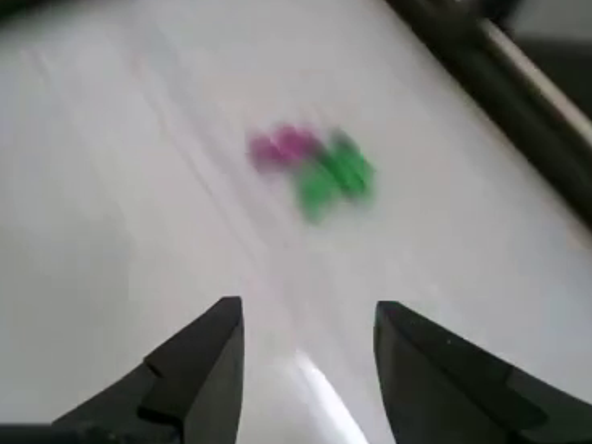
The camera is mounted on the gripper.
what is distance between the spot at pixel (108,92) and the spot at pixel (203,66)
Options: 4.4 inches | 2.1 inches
2.1 inches

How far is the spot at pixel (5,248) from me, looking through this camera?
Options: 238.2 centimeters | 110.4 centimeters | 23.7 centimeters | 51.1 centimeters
23.7 centimeters

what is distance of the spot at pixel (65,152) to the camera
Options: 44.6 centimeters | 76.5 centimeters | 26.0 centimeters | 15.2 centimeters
26.0 centimeters

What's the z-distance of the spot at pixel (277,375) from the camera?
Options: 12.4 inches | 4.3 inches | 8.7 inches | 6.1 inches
8.7 inches

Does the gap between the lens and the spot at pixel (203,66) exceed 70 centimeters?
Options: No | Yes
No

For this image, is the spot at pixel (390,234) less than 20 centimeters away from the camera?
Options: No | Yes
No

